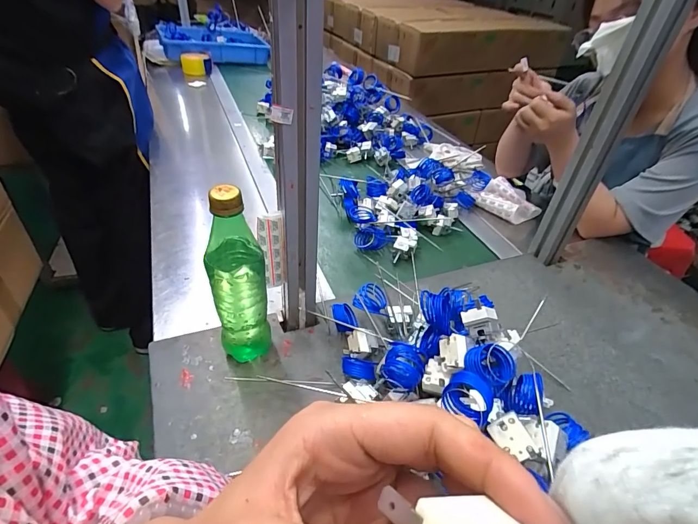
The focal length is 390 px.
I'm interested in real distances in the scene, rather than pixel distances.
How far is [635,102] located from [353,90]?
0.669m

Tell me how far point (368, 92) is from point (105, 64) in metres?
0.618

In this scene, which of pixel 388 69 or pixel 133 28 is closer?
pixel 133 28

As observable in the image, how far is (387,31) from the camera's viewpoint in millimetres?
1849

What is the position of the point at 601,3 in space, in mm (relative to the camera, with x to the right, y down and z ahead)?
(467, -478, 715)

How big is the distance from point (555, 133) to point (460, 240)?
260 millimetres

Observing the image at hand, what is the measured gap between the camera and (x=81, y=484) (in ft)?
0.801

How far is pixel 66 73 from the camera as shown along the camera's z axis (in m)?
0.796

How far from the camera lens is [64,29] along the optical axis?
744 mm

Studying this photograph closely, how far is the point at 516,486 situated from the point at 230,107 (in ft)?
4.329

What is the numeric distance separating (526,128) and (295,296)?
531 millimetres

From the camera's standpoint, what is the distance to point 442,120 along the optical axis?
2017 millimetres

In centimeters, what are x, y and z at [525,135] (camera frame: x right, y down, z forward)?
(33.9, -24.2, 74.0)

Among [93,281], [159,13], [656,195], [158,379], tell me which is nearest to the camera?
[158,379]

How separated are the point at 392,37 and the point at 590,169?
1.584 metres

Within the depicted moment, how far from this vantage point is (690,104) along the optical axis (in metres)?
0.696

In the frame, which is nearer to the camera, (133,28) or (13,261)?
(13,261)

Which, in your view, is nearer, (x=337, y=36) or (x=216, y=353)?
(x=216, y=353)

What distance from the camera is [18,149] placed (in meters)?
1.002

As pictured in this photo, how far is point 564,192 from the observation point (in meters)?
0.647

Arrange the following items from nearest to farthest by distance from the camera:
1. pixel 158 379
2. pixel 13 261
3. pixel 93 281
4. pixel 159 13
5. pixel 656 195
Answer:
pixel 158 379
pixel 656 195
pixel 13 261
pixel 93 281
pixel 159 13

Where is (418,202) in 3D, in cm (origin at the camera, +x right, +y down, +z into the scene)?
(14.4, -12.3, 79.9)

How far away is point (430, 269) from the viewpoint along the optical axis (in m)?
0.750
